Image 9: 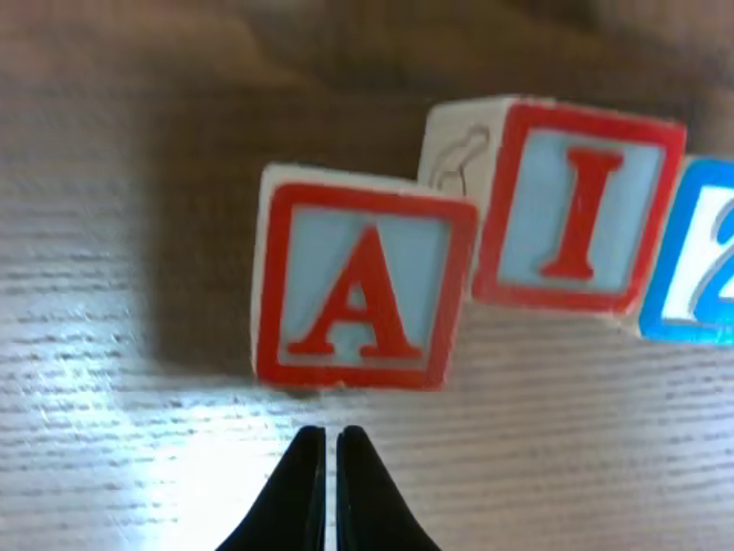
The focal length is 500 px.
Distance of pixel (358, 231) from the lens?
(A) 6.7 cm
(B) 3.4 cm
A
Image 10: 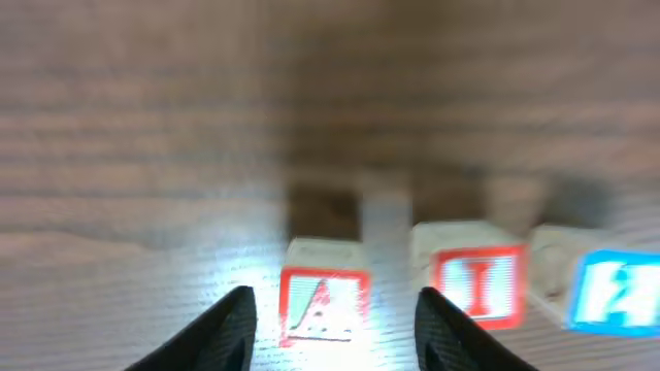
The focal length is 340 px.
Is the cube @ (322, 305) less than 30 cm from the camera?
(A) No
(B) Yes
B
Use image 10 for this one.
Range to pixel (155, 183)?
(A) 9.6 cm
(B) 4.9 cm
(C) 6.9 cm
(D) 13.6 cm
D
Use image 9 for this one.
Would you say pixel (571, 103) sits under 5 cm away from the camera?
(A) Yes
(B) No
B
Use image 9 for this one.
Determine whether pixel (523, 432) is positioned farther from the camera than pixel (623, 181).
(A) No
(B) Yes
B
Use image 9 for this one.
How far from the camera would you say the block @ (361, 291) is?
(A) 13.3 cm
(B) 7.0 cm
B
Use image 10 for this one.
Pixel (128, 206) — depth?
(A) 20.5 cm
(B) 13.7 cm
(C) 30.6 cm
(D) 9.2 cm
B
